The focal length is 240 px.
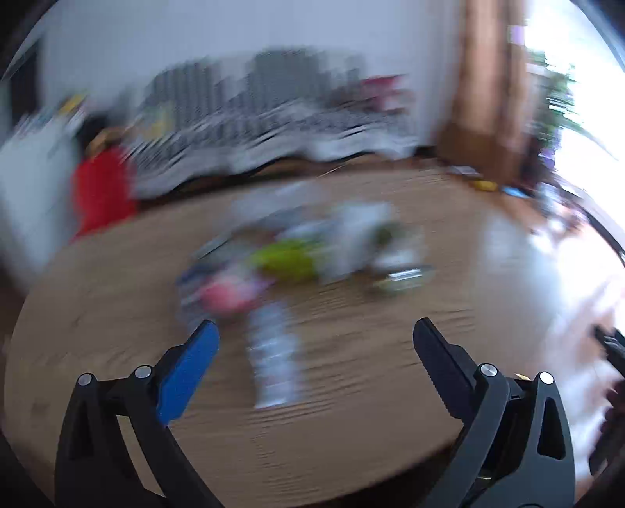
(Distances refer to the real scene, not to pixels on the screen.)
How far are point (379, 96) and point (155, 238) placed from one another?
1.27 meters

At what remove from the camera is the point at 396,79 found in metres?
1.05

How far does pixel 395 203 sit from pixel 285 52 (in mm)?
1432

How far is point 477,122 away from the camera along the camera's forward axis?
1.55 meters

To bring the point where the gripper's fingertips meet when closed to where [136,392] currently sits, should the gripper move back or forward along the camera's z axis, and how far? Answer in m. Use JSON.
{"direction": "back", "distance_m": 0.079}

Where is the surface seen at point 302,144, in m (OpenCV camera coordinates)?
(-0.048, -0.482, 0.993)

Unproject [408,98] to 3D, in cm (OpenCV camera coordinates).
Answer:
(52.4, -86.1, 105.8)

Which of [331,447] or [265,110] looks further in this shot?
[265,110]

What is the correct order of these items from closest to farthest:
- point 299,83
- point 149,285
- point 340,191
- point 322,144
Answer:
point 149,285 < point 340,191 < point 322,144 < point 299,83

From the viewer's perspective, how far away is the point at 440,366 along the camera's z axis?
79 mm

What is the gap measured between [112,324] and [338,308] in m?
0.32

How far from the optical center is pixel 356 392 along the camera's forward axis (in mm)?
201

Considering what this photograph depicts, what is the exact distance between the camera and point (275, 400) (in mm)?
196

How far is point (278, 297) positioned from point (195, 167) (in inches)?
34.77

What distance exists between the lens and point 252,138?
925mm

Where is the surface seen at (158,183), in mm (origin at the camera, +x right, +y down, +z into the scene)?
(-699, -311, 882)

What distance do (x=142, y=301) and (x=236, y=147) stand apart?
825 mm

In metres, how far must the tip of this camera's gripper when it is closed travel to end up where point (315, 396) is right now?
0.12

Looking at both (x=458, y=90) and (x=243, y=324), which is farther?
(x=458, y=90)

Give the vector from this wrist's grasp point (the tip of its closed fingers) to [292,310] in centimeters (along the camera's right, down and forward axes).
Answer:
(-2.5, 3.2, 14.8)

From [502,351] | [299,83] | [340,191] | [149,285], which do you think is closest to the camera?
[502,351]

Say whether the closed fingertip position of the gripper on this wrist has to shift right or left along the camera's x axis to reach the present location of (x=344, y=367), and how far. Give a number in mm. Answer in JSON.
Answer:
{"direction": "right", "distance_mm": 31}

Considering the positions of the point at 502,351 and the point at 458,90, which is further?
the point at 458,90

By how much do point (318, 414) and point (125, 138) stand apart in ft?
5.57

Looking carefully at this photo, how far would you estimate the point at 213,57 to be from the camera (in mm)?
1045

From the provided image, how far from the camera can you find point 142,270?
1.064 ft

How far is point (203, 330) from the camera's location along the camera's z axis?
0.10m
